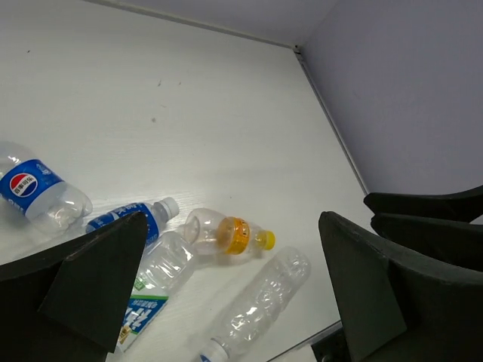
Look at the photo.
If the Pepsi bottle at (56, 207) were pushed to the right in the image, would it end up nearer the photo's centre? Yes
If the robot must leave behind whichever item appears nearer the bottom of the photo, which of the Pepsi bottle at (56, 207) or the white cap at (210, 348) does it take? The Pepsi bottle
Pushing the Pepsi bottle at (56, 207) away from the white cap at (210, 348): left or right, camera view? Left
